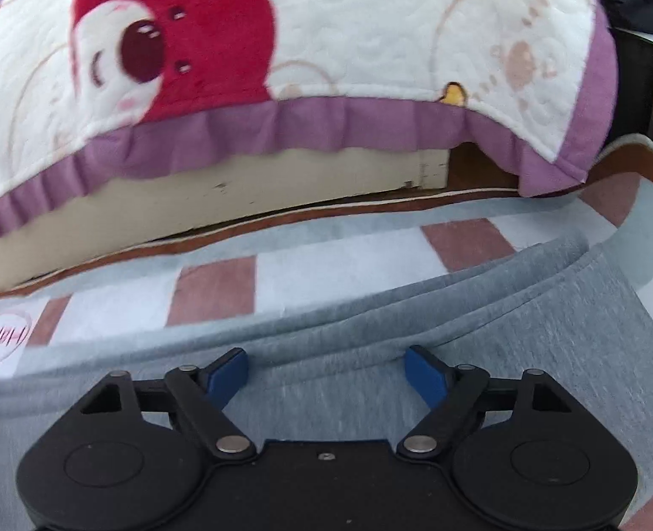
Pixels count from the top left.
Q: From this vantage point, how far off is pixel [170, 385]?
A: ~7.7 centimeters
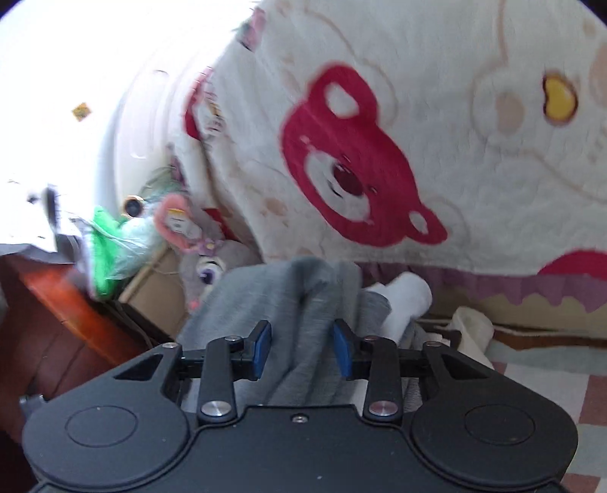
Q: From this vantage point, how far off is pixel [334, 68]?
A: ~20.8 centimeters
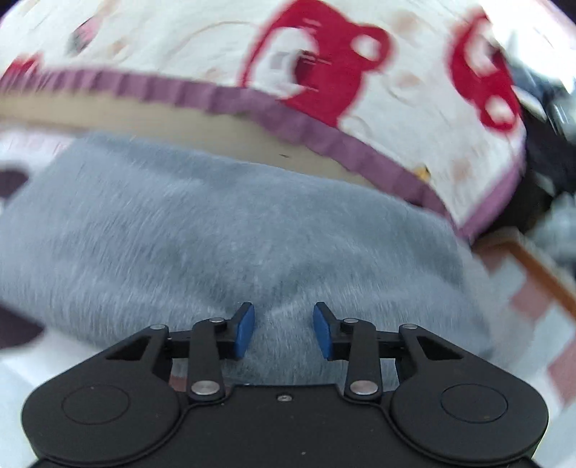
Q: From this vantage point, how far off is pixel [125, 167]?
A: ~18.7 centimeters
